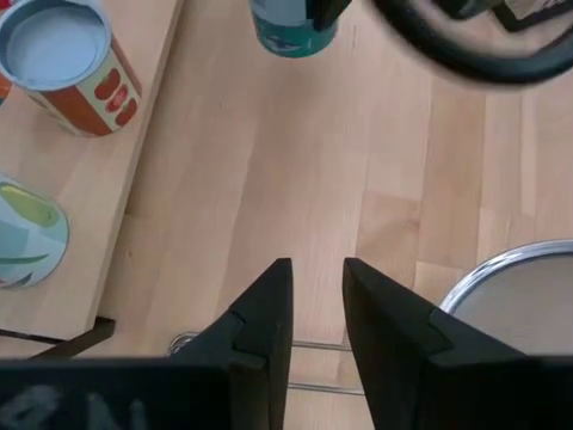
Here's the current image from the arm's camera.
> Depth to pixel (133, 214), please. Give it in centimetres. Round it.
about 29 cm
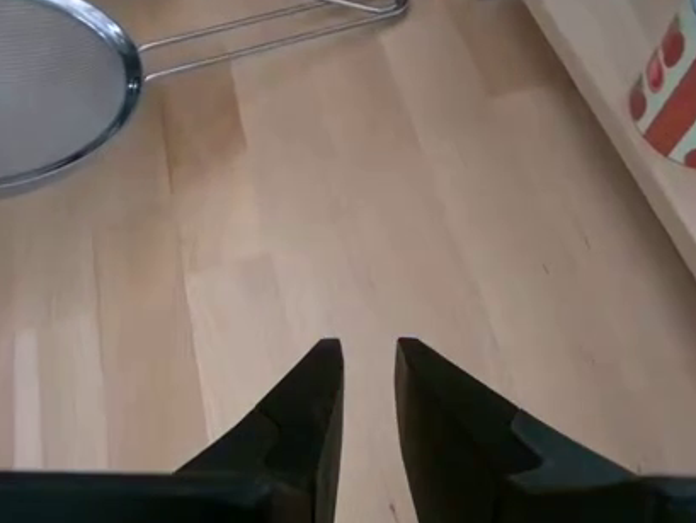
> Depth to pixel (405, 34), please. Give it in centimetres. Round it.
about 34 cm
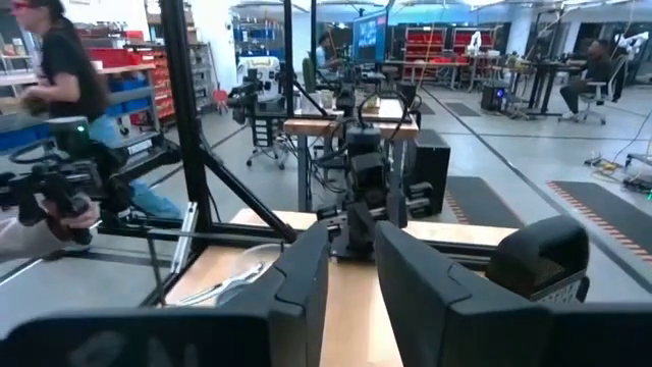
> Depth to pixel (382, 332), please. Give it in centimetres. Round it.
about 53 cm
